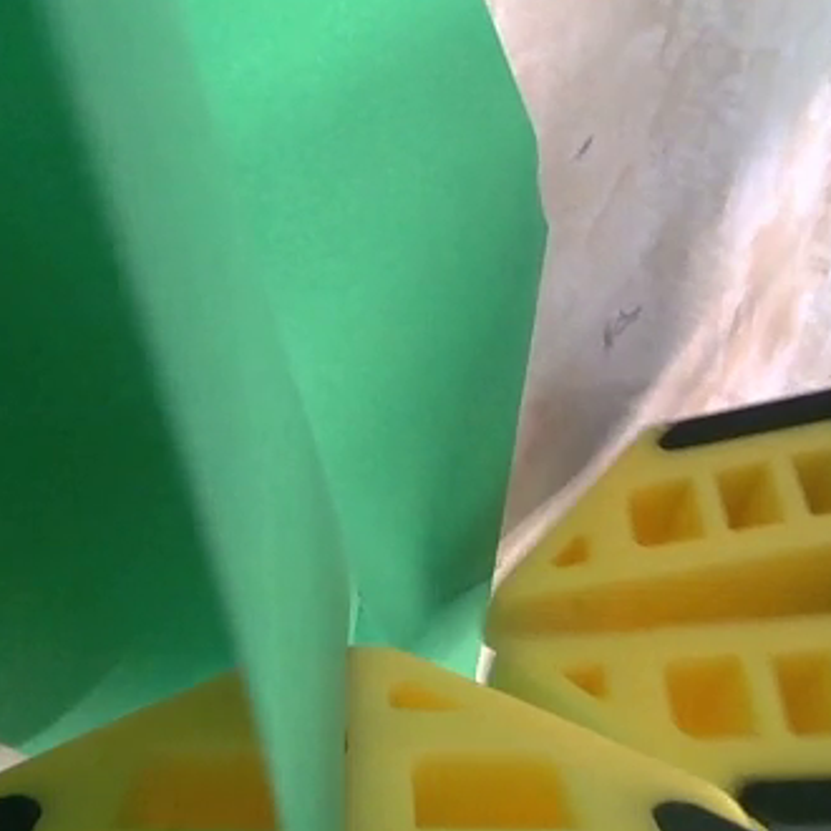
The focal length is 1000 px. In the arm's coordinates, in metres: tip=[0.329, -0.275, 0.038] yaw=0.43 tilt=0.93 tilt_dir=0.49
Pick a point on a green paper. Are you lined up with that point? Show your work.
Green paper: at (44, 212)
Spot straight below the gripper: (212, 620)
Error right in the image ≈ -0.012 m
Error up in the image ≈ 0.046 m
Image right, in the arm's axes = (cos(yaw), sin(yaw)) = (cos(0.43), sin(0.43)) = (0.909, 0.417)
Image up, in the arm's axes = (-sin(yaw), cos(yaw)) = (-0.417, 0.909)
Move = error right × image right + error up × image up = -0.012 × (0.909, 0.417) + 0.046 × (-0.417, 0.909) = (-0.030, 0.037) m
Goal = tip + move = (0.329, -0.275) + (-0.030, 0.037) = (0.299, -0.238) m
Length of the move = √((-0.030)² + 0.037²) = 0.048 m
Lined up (within 0.02 m)? 0.048 ≥ 0.02, so no
